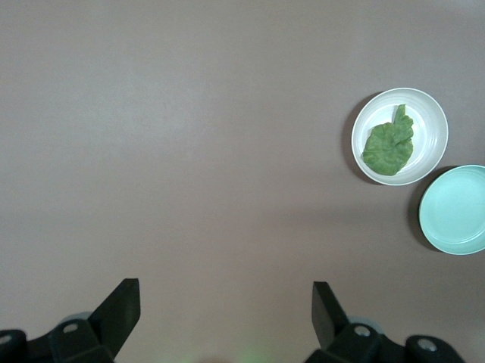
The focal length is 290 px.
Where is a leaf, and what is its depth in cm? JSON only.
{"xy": [388, 150], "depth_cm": 60.6}
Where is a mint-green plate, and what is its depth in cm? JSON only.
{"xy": [452, 207], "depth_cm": 63.5}
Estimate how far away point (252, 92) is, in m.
0.602
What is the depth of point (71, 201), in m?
0.636
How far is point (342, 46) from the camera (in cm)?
58.7
